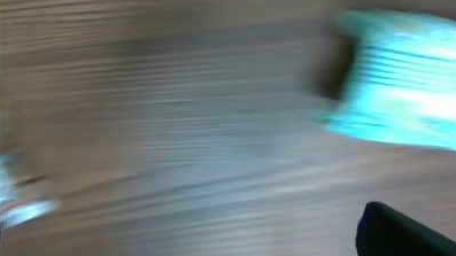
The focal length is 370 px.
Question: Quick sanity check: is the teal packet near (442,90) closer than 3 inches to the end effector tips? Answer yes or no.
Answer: No.

